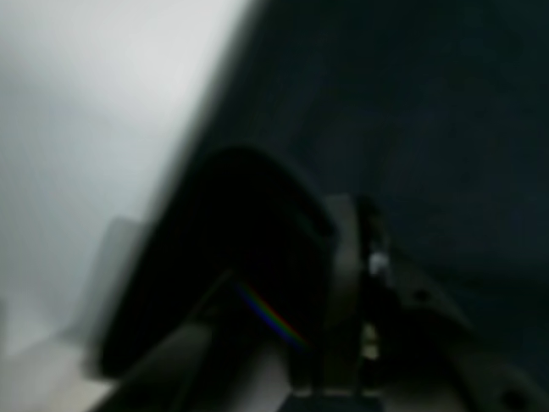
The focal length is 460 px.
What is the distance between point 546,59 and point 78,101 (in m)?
0.186

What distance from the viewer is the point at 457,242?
0.167m

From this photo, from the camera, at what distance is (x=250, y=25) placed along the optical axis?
169mm

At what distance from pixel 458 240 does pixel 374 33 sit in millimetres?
87

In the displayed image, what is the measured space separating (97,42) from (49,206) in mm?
55

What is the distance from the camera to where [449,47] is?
18.7 cm

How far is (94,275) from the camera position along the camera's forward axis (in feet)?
0.497

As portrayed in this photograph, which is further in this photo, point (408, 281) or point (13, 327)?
point (13, 327)

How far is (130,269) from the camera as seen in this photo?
15.2cm

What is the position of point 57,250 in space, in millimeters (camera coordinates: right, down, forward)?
(-67, 14, 152)

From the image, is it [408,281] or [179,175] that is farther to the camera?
[179,175]

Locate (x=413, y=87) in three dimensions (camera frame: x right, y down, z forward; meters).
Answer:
(0.057, -0.047, 0.183)

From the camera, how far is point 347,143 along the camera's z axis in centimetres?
17.7

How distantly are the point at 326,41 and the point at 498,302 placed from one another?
0.392 feet

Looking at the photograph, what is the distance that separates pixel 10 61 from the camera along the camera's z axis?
0.157 metres

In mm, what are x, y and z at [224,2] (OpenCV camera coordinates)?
(-17, -71, 169)

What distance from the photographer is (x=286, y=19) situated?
174 mm

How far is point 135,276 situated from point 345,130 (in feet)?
0.300

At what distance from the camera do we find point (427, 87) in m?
0.184

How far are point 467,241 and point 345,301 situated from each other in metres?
0.096
